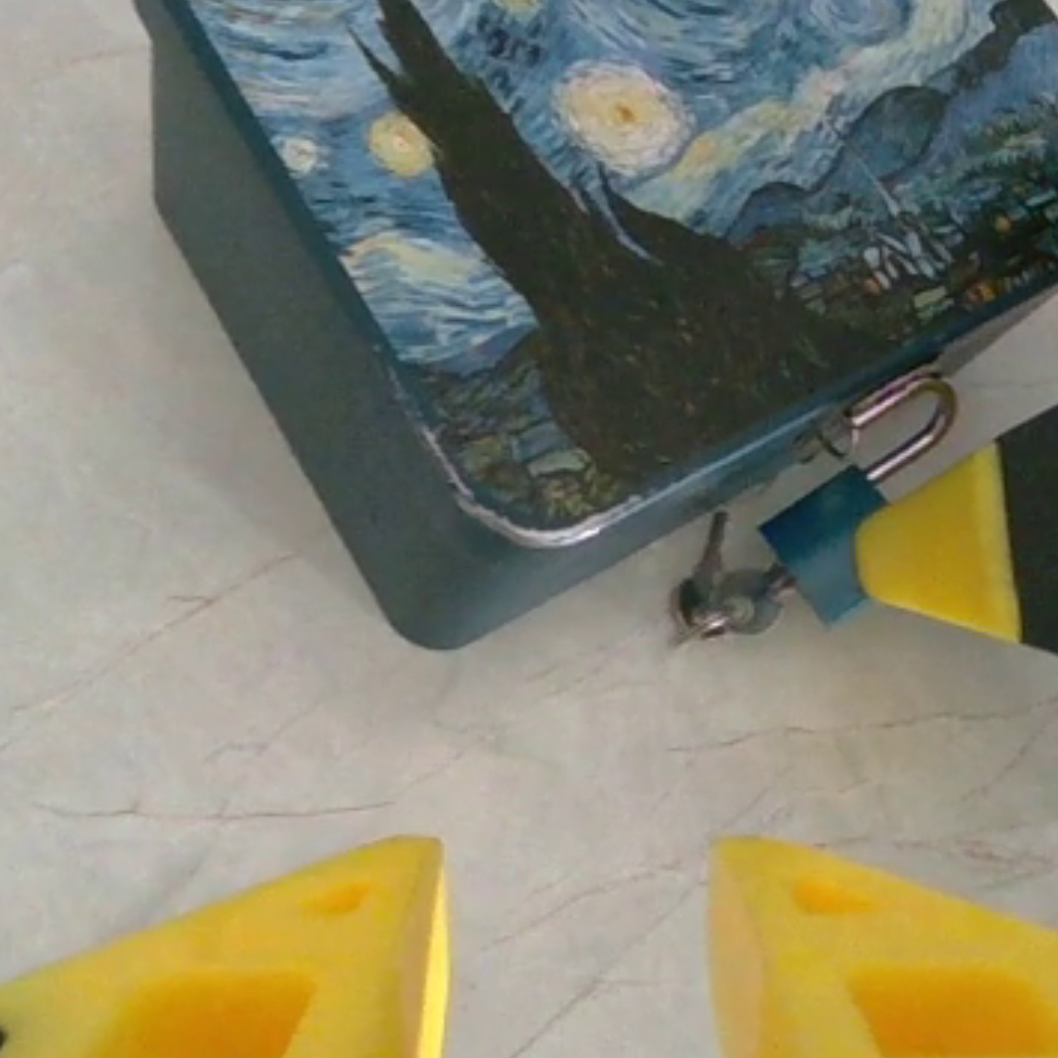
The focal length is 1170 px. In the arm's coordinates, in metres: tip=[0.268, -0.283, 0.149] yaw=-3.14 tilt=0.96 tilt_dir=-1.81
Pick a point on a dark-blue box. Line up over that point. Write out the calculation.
Dark-blue box: at (603, 132)
Spot straight below the gripper: (338, 980)
Offset right in the image: about 0.022 m
Offset up in the image: about 0.127 m
Image right, in the arm's axes = (cos(yaw), sin(yaw)) = (cos(-3.14), sin(-3.14)) = (-1.000, -0.002)
Image up, in the arm's axes = (-sin(yaw), cos(yaw)) = (0.002, -1.000)
Move = offset right * image right + offset up * image up = 0.022 * (-1.000, -0.002) + 0.127 * (0.002, -1.000) = (-0.022, -0.127) m
Target = tip + move = (0.268, -0.283) + (-0.022, -0.127) = (0.246, -0.410) m
Distance to move = sqrt((-0.022)^2 + (-0.127)^2) = 0.129 m
Lined up to begin with (within 0.02 m)? 0.129 >= 0.02, so no
